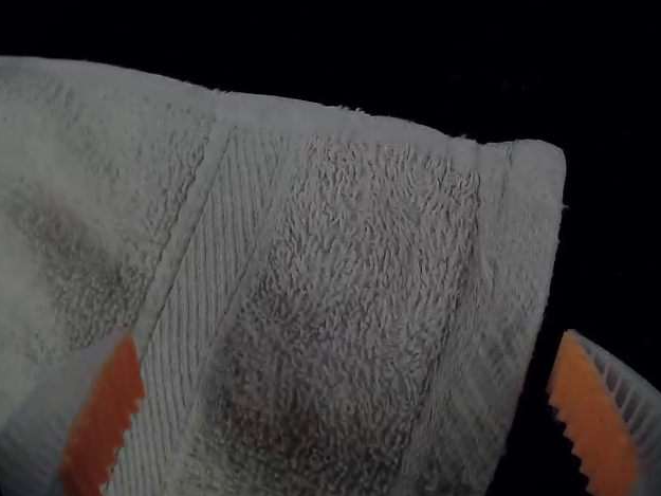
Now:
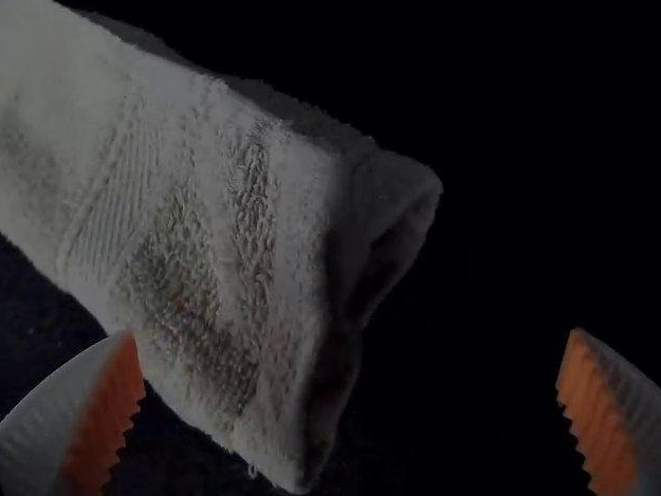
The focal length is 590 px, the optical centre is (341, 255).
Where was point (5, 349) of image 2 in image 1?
out of view
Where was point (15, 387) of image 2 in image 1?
out of view
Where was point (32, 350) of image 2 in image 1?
out of view
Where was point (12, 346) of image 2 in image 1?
out of view
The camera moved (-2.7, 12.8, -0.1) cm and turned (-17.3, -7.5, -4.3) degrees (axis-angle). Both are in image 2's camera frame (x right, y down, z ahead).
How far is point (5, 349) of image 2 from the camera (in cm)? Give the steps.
In image 1: out of view, so can't triangulate
Depth by eye: about 22.4 cm
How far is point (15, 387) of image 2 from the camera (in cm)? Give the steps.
In image 1: out of view, so can't triangulate
Depth by eye: about 22.3 cm
